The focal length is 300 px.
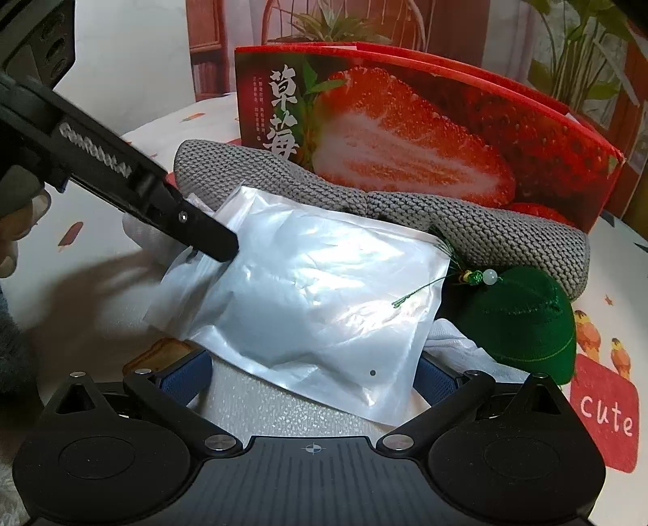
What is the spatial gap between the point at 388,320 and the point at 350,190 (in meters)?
0.10

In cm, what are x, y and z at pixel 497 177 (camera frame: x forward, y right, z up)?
(15.9, 11.7, 6.5)

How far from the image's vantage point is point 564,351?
10.0 cm

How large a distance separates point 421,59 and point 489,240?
0.31 metres

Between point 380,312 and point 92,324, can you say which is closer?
point 380,312

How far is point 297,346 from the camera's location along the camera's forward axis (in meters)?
0.14

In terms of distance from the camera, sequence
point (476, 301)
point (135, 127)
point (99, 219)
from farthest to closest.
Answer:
point (135, 127), point (99, 219), point (476, 301)

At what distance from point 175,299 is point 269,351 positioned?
0.211 ft

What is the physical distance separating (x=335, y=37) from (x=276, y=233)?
61.7 centimetres

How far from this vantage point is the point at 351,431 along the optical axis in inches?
4.88

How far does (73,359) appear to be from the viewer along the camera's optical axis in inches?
5.91

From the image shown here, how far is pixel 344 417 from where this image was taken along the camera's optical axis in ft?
0.42

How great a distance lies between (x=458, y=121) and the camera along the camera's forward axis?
15.3 cm

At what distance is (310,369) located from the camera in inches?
5.40

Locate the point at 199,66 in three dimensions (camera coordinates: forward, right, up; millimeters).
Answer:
(761, -365, 696)

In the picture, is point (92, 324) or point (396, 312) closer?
point (396, 312)

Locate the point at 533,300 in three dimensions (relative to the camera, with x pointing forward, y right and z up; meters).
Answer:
(0.105, 0.095, -0.008)

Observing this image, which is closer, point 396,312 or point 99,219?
point 396,312

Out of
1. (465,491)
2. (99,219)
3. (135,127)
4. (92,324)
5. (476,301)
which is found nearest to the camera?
(465,491)

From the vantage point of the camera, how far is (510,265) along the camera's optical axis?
0.463ft

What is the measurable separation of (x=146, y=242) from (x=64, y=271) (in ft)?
0.35

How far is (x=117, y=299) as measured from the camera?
18.4cm

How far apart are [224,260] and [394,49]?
37.2 centimetres
